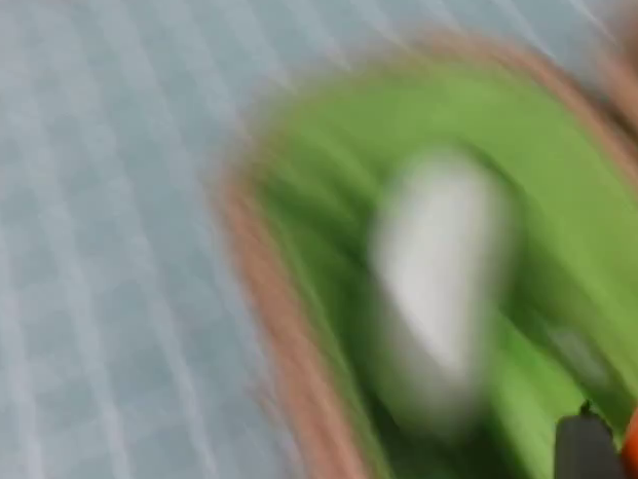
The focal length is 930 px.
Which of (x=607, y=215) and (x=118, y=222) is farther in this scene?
(x=118, y=222)

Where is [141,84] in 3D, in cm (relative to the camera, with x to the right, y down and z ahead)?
(-12.1, -10.6, 66.0)

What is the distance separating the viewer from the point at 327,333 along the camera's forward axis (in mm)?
384

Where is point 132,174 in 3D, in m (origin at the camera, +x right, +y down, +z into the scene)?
(-0.118, -0.041, 0.608)

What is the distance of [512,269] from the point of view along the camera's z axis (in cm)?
41.2

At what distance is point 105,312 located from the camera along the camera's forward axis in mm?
543

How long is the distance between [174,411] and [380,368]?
14.3 cm

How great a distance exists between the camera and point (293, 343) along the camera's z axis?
35.1 cm

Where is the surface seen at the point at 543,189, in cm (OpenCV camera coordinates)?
(9.7, -2.2, 39.5)

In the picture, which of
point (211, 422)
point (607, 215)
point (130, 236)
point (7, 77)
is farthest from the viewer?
point (7, 77)

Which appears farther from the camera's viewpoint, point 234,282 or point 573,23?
point 573,23

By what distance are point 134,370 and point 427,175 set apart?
0.659ft

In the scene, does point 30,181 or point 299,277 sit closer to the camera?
point 299,277

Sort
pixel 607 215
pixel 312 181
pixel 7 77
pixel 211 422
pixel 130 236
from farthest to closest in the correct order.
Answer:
1. pixel 7 77
2. pixel 130 236
3. pixel 211 422
4. pixel 312 181
5. pixel 607 215

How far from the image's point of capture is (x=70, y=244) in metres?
0.581

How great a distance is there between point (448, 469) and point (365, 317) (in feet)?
0.250

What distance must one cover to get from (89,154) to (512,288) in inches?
12.94

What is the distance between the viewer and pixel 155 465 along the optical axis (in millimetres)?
476

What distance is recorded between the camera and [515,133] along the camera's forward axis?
0.392 m

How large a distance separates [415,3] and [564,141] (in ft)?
0.989

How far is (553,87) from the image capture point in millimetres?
393

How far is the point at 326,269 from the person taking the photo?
0.412 metres

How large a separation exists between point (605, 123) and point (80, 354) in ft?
1.020
